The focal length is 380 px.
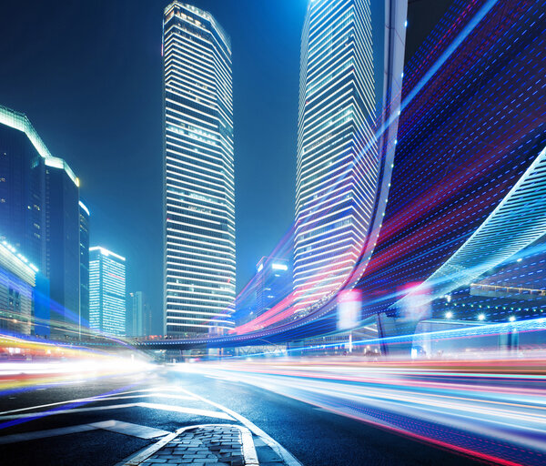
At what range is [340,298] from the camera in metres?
42.7

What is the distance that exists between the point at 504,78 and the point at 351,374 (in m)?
19.4

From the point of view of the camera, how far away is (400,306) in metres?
37.2

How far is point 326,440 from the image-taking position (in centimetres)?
595

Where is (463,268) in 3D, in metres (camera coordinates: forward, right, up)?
(29.48, 14.62, -2.69)

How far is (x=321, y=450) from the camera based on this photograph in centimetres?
533

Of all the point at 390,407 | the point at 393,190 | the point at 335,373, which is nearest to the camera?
the point at 390,407

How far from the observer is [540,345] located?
40438mm

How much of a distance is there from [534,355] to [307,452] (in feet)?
92.2

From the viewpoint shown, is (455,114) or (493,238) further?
(493,238)

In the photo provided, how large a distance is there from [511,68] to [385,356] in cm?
3276

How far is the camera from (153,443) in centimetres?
542

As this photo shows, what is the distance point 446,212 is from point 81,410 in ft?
65.9

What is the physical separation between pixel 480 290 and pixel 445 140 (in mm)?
30166

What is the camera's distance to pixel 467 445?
554cm

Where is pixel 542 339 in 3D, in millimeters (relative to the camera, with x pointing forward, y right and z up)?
(40000, 28072, -11124)

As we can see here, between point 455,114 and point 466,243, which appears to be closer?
point 455,114

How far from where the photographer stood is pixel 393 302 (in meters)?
37.6

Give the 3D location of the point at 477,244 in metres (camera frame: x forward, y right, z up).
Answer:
(22.19, 11.79, -0.66)

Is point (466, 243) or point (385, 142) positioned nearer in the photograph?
point (385, 142)

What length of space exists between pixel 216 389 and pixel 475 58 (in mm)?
15397

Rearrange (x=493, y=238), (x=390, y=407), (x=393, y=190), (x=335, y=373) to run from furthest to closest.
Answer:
(x=335, y=373) > (x=493, y=238) > (x=393, y=190) > (x=390, y=407)

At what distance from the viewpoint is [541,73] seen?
31.3 feet
